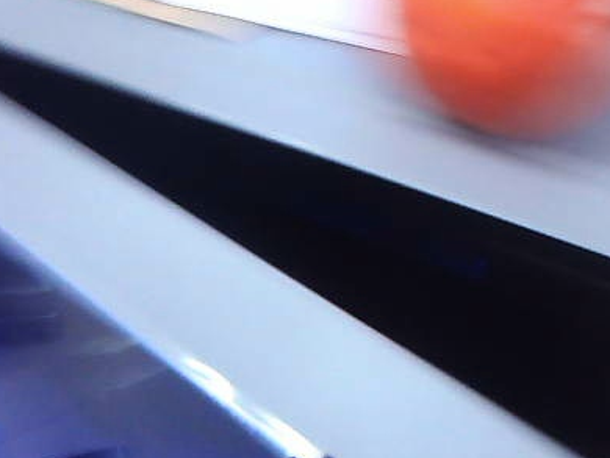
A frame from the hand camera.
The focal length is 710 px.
<question>How long would a straight line from the spot at pixel (396,11) to the spot at pixel (496,210) be, in millimeters? A rough figure will do.</question>
<answer>59 millimeters</answer>
<question>Is the spot at pixel (496,210) more remote from the camera than the spot at pixel (287,63)? Yes or no?</question>
<answer>no</answer>
<question>I need to know which of the spot at pixel (509,318) and the spot at pixel (296,58) is farther from the camera.</question>
<answer>the spot at pixel (296,58)</answer>
<question>From the camera, how far is the spot at pixel (512,103), in millimeters? A rough figure will do.</question>
<answer>183 millimeters</answer>
